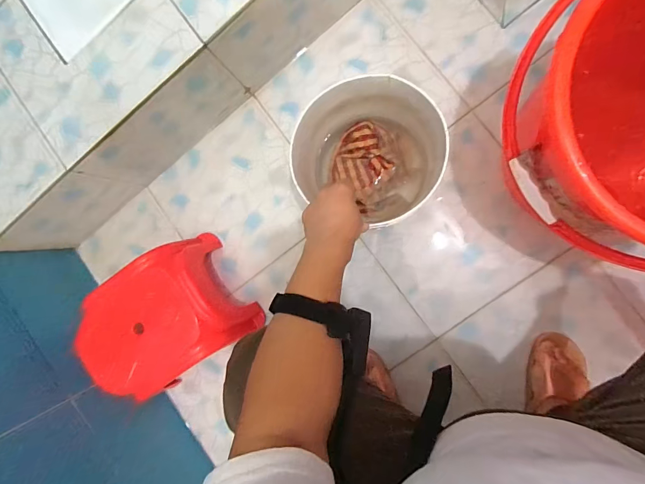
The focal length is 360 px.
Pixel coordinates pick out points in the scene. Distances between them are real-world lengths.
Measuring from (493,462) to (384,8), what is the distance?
2.405 feet

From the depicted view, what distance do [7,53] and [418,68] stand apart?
69.4cm

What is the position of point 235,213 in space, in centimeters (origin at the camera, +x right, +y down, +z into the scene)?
(-17.8, -5.7, 72.5)

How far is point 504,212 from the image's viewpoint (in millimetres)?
655

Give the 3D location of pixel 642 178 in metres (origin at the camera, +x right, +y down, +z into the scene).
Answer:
(0.441, -0.088, 0.491)

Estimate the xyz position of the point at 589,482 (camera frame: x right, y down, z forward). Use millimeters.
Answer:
(164, 147, 218)

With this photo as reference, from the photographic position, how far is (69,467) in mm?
582

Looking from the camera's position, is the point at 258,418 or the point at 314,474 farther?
the point at 258,418

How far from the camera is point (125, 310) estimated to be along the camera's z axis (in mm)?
594

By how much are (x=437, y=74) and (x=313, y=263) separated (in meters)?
0.491

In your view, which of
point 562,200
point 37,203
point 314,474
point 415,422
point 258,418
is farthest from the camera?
point 37,203

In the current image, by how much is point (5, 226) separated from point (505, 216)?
34.48 inches

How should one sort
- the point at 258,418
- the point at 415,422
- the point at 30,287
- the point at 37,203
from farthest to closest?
1. the point at 30,287
2. the point at 37,203
3. the point at 415,422
4. the point at 258,418

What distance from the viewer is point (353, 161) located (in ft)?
2.020

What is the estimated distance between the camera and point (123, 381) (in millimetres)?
601

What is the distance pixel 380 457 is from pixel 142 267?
469 mm

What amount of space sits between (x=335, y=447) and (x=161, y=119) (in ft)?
1.918

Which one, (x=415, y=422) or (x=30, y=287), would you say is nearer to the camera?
(x=415, y=422)

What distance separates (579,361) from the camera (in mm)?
607

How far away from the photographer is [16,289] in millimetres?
641

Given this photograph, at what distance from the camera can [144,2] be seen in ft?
1.765

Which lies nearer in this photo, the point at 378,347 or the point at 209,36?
the point at 209,36

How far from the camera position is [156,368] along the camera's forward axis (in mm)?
593
